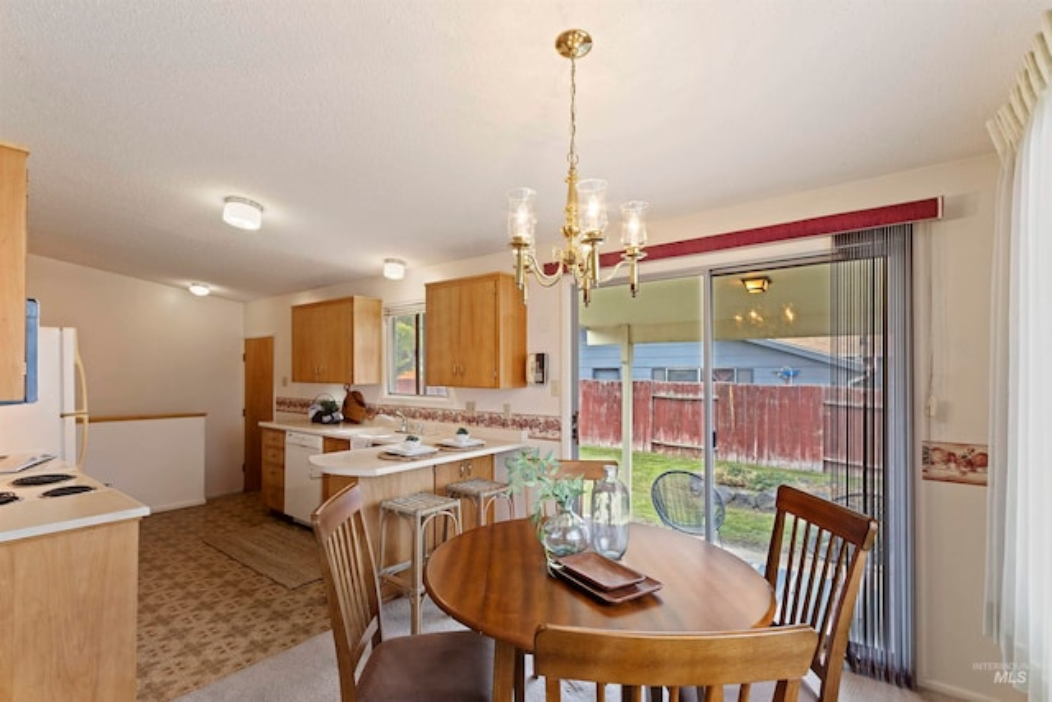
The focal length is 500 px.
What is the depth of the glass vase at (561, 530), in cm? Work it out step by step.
Edges: (556, 501), (573, 555)
Physical span ≈ 18.0 cm
Apparent span = √((573 - 556)² + (555 - 501)²) = 57 px
Depth = focal length · physical span / apparent span = 500 · 18.0 / 57 = 157.9 cm
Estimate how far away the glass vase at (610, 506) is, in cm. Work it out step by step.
Edges: (610, 464), (610, 559)
Physical span ≈ 30.8 cm
Apparent span = 559 - 464 = 95 px
Depth = focal length · physical span / apparent span = 500 · 30.8 / 95 = 162.1 cm
